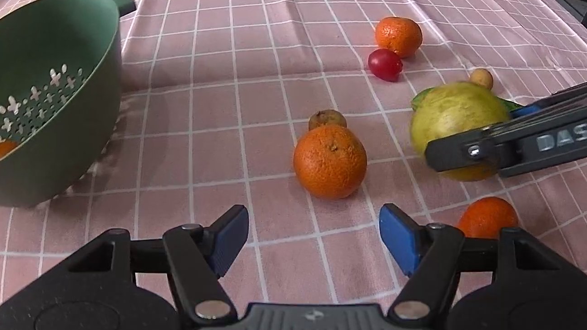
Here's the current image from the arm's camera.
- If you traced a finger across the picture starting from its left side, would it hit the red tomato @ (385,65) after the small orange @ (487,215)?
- no
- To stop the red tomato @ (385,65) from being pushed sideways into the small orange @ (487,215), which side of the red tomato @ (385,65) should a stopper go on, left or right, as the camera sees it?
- right
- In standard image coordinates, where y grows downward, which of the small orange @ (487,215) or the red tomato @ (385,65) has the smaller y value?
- the red tomato
